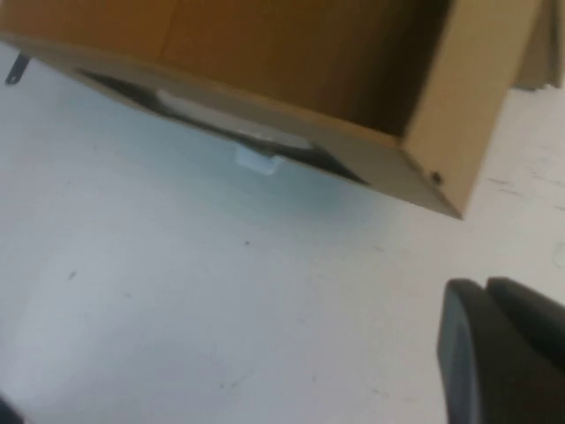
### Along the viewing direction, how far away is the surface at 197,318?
47.9 centimeters

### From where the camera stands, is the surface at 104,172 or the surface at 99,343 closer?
the surface at 99,343

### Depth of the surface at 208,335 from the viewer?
46.8 centimeters

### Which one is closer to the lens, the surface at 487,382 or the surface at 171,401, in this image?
the surface at 487,382

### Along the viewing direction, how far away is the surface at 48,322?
54.5 centimeters

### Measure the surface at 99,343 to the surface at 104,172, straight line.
19.5 centimeters

